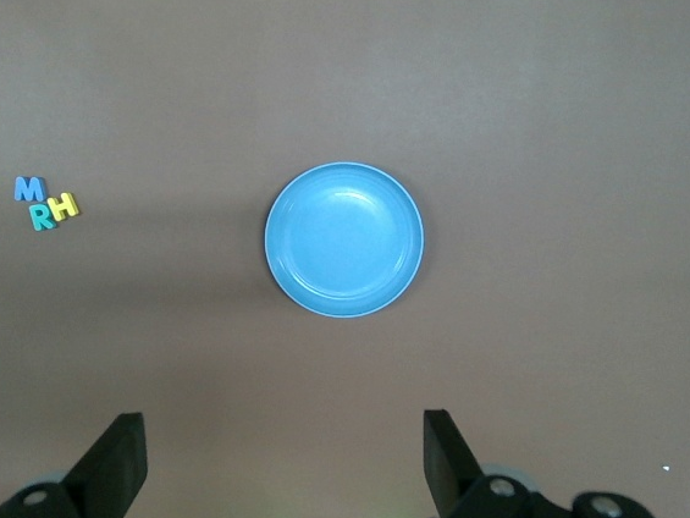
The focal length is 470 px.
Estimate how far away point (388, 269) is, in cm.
61.0
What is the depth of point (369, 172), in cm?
58.0
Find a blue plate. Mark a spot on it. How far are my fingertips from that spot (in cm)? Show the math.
Where the fingertips would meet: pixel (285, 417), depth ~ 16.4 cm
Blue plate: pixel (345, 236), depth ~ 60.5 cm
Ahead = object depth - fingertip depth = 60.5 - 16.4 = 44.1 cm
Right of the fingertips ~ 4.7 cm
Down from the fingertips ~ -7.1 cm
Total distance = sqrt(ahead**2 + right**2 + down**2) = sqrt(44.1**2 + 4.7**2 + (-7.1)**2) = 44.9 cm
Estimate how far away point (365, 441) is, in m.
0.669
